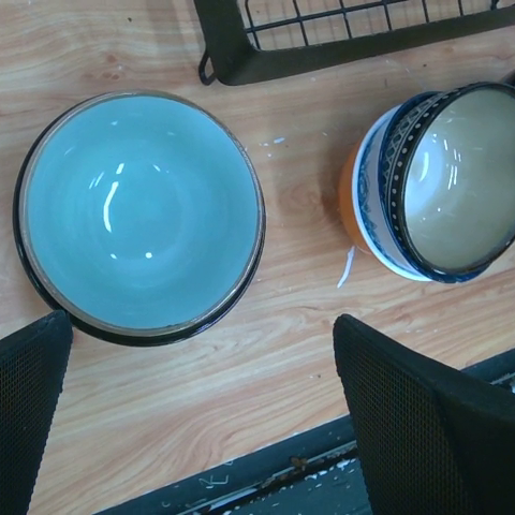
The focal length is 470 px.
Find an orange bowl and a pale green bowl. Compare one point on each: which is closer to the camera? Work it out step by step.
Orange bowl: pixel (350, 209), depth ≈ 29.0 cm
Pale green bowl: pixel (142, 215), depth ≈ 26.1 cm
Depths: 26.1 < 29.0
Closer to the camera: pale green bowl
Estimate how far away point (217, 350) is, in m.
0.318
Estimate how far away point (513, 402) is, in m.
0.078
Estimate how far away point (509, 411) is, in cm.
7.1
